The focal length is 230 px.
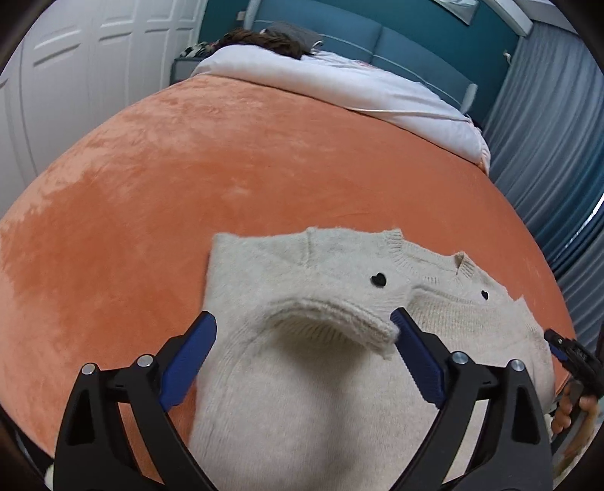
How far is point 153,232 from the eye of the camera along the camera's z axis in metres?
0.20

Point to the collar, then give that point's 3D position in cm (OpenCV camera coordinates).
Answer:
[427,261], at (17.1, 2.1, 28.5)

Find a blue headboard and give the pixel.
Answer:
(415, 45)

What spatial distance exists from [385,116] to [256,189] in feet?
2.74

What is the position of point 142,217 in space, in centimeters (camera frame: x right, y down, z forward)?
(-16.7, -3.0, 20.2)

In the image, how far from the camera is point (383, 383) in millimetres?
148

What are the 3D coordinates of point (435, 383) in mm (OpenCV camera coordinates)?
(47, 49, 61)

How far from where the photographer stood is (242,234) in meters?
0.23

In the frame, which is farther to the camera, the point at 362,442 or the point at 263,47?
the point at 263,47

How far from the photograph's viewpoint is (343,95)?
75.4 centimetres

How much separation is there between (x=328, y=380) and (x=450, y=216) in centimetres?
45.2

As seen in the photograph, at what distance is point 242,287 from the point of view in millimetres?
170

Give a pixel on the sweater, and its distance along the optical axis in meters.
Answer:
[321, 378], 0.142 meters

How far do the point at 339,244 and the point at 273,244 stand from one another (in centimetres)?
7.4

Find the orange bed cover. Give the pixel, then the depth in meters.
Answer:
[227, 170], 0.294 meters

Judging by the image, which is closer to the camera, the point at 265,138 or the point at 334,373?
the point at 334,373

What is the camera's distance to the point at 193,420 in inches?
4.37

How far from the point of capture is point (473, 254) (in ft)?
1.20

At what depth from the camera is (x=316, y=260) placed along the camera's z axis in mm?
221

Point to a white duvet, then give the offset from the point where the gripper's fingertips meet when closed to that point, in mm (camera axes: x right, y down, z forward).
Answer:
(340, 87), offset (148, -642, 603)

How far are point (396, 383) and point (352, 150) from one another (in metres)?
0.46

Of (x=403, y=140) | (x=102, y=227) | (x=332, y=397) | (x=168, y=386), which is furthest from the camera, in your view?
(x=403, y=140)
